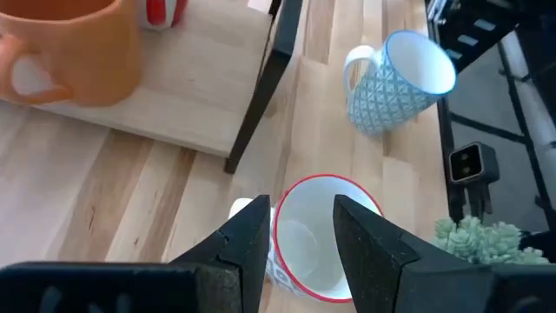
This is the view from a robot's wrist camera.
If a marble started at the plain orange ceramic mug at pixel [76, 35] and rolled straight toward the left edge of the photo, would it cross the photo's centre line? no
If they were exactly equal in size, which would fill more of the frame: the white handle at pixel [363, 52] or the plain orange ceramic mug at pixel [76, 35]? the plain orange ceramic mug
If the gripper were directly over the white handle at pixel [363, 52] but should be over the plain orange ceramic mug at pixel [76, 35], which way should it shift to correct the error, left or right? left
In a depth map where nearer surfaces are rendered brighter, which of the white handle at pixel [363, 52] or the plain orange ceramic mug at pixel [76, 35] would appear darker? the white handle
